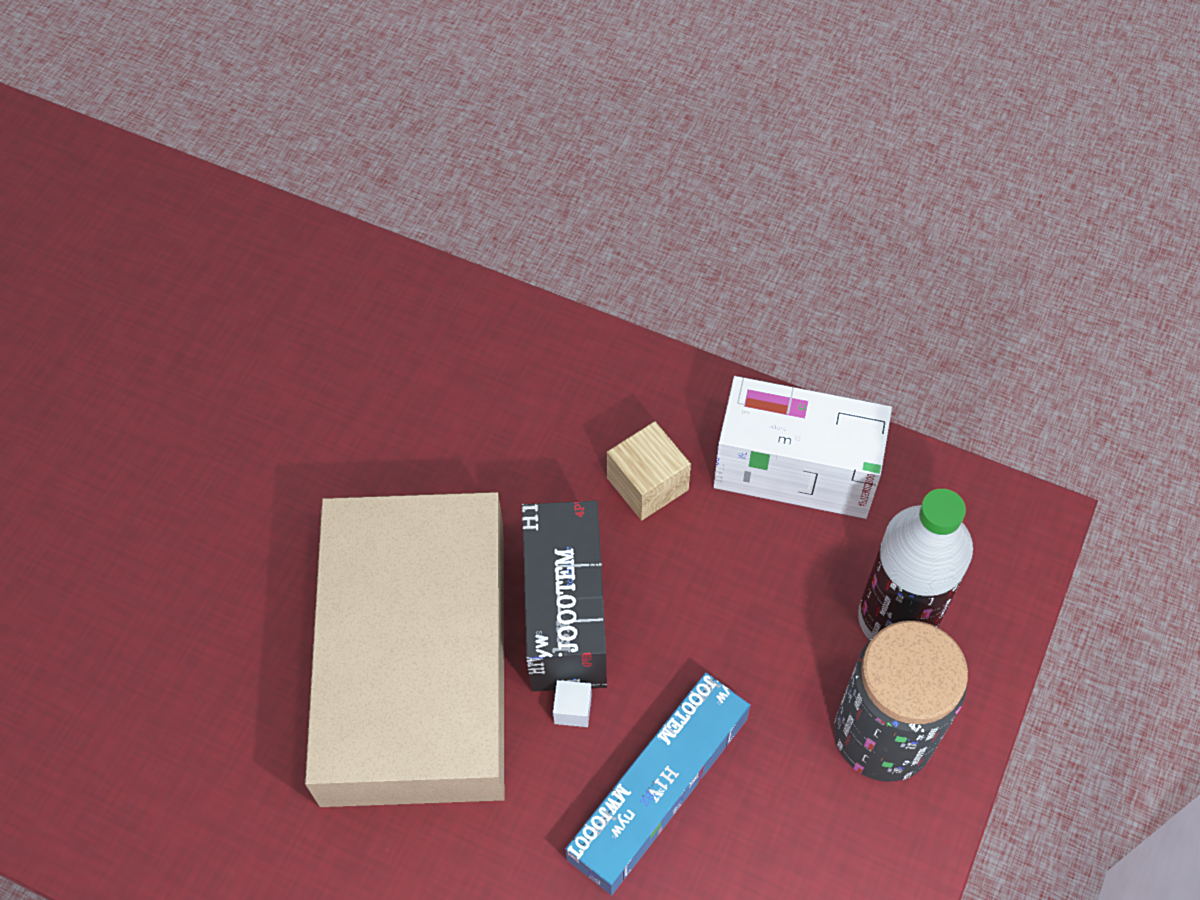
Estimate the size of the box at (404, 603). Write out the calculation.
True size: about 24.1 cm
Endpoints: (404, 496), (404, 803)
Size in the image = 803 - 496 = 307 px
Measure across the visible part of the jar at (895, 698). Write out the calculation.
True size: about 7.5 cm
Endpoints: (851, 676), (949, 725)
Size in the image = sqrt((949 - 851)^2 + (725 - 676)^2) = 110 px
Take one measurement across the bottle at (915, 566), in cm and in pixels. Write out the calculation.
True size: about 6.1 cm
Endpoints: (878, 553), (959, 583)
Size in the image = sqrt((959 - 878)^2 + (583 - 553)^2) = 86 px
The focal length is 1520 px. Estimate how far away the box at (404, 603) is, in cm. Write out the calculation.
Depth = focal length * true size / size in the image = 1520 * 24.1 / 307 = 119.3 cm
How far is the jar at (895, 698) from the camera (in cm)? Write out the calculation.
Depth = focal length * true size / size in the image = 1520 * 7.5 / 110 = 103.6 cm
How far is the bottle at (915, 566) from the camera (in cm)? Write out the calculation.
Depth = focal length * true size / size in the image = 1520 * 6.1 / 86 = 107.8 cm
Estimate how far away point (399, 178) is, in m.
2.601
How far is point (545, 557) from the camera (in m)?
1.180
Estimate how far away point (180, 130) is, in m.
2.657
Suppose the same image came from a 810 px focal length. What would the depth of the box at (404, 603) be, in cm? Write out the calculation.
Depth = focal length * true size / size in the image = 810 * 24.1 / 307 = 63.6 cm
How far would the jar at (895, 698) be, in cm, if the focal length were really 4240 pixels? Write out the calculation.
Depth = focal length * true size / size in the image = 4240 * 7.5 / 110 = 289.1 cm
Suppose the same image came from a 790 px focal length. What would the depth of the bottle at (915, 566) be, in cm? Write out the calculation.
Depth = focal length * true size / size in the image = 790 * 6.1 / 86 = 56.0 cm
